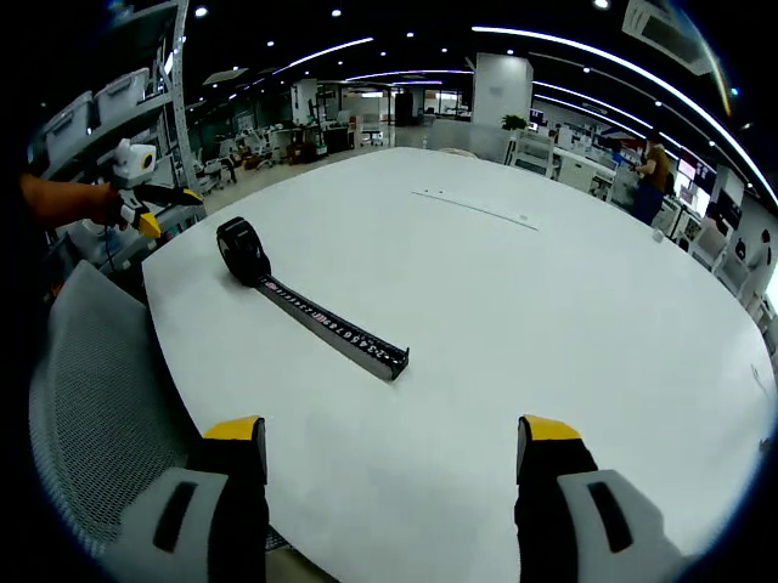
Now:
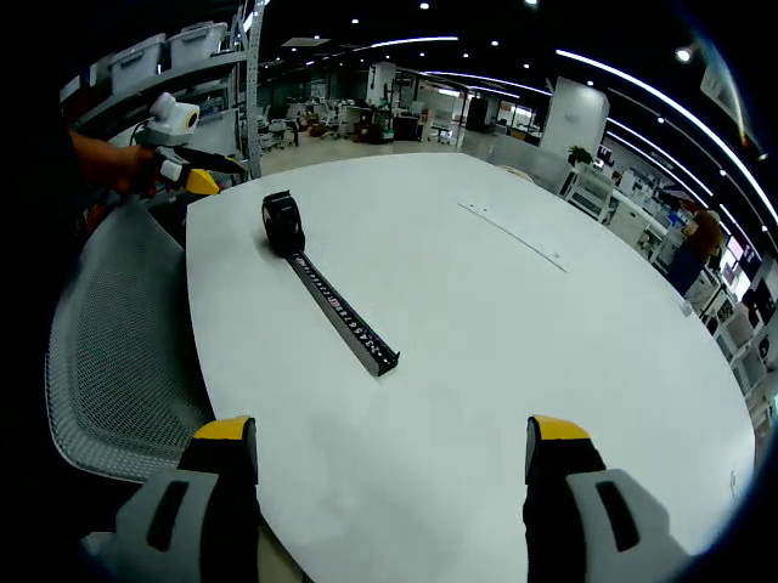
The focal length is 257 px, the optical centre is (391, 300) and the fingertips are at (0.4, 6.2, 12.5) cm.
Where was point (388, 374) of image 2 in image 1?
[402, 375]
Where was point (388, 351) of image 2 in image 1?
[395, 351]
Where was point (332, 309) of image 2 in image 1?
[319, 324]
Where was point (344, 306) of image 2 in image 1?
[332, 318]
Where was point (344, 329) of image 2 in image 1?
[338, 341]
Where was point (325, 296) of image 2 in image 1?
[307, 314]
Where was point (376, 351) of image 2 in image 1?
[382, 355]
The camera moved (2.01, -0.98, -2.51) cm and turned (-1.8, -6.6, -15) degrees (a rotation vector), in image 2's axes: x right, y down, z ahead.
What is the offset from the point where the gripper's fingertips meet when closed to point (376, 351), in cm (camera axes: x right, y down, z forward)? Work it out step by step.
Match in image 1: (382, 355)
Lens distortion: small
With the camera's turn undone = (382, 355) rotated by (1.8, 6.6, 15) degrees = (398, 346)
Shift in x = 398 - 376 = 22 px
Pixels from centre = 398 - 391 = 7 px
Depth = (focal length * move right - pixels from centre * move ahead) / shift = (257 * 2.01 - 7 * (-2.51)) / 22 = (516.57 - (-17.57)) / 22 = 534.14 / 22 = 24.3 cm
Right of the camera = (x - centre x) * depth / focal length = (376 - 391) * 24.3 / 257 = -1.4 cm
Down from the camera = (y - centre y) * depth / focal length = (351 - 300) * 24.3 / 257 = 4.8 cm
Offset = (right, down, depth) - fingertips = (-1.4, 4.8, 24.3) - (0.4, 6.2, 12.5) = (-1.8, -1.4, 11.8) cm
If I closed now, would that point be between the fingertips? no
